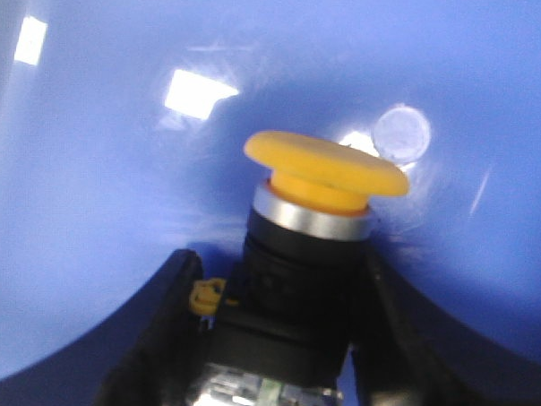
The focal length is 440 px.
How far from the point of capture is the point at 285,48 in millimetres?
113

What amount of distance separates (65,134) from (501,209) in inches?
4.64

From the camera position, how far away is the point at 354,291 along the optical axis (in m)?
0.107

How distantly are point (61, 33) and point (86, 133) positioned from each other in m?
0.026

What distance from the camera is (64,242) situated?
0.126 metres

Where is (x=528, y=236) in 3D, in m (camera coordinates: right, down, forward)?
(0.068, 0.009, 0.118)

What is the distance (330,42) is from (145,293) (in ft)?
0.247

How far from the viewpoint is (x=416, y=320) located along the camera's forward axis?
0.080 metres

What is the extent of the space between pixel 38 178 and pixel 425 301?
10.4cm

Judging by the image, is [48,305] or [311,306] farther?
[48,305]

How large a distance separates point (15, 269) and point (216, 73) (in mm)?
80

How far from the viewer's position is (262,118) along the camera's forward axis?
117 millimetres

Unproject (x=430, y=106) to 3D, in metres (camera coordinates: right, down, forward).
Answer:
(0.041, -0.025, 0.113)

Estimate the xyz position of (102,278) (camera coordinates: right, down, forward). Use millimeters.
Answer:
(-48, 21, 127)

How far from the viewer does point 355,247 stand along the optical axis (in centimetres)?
10.1

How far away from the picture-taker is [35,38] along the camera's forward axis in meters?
0.113

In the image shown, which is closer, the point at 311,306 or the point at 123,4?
the point at 311,306

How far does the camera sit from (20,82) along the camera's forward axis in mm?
115

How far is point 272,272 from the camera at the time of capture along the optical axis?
0.097 meters

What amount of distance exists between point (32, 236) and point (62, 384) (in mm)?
76
